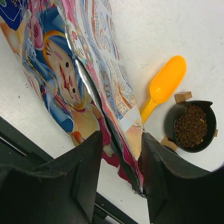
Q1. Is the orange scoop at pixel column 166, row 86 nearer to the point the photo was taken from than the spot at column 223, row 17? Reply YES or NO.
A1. YES

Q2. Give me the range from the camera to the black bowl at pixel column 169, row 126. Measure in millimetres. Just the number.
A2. 431

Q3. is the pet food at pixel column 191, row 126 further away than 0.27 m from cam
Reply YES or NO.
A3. YES

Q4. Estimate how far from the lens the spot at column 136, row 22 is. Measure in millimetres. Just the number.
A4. 428

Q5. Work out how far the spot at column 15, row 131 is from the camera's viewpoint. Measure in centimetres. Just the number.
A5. 37.9

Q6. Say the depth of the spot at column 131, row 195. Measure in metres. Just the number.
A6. 0.455

